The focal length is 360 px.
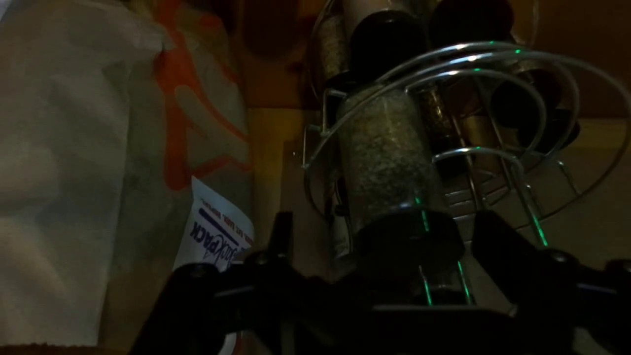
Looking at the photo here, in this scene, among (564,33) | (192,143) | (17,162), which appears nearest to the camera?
(17,162)

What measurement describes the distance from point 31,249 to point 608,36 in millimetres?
438

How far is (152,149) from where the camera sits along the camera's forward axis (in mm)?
169

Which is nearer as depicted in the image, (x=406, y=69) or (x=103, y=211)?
(x=103, y=211)

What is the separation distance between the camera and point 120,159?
15.1 centimetres

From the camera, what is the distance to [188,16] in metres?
0.253

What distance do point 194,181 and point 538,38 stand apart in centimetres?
32.5

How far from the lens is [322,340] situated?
0.082 meters

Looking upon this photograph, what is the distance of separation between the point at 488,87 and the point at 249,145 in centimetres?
17.0

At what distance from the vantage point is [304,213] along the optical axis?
33.0cm

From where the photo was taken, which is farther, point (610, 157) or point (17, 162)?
point (610, 157)

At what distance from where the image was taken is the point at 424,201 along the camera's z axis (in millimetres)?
153

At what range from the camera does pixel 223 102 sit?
0.795ft

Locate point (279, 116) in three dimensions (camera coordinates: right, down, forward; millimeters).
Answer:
(-42, -67, 386)

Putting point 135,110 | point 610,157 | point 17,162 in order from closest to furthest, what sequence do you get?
point 17,162 < point 135,110 < point 610,157

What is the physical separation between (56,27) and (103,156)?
0.082 m

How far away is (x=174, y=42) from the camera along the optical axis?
22.6 centimetres

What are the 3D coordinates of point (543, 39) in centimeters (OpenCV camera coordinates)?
(20.4, -12.7, 32.9)

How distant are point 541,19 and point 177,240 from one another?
34.1 centimetres

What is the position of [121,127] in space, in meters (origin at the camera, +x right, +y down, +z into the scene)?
(-0.087, -0.023, 0.160)

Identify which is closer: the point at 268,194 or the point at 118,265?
the point at 118,265

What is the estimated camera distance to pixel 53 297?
114 mm

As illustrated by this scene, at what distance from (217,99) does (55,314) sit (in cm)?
15.7
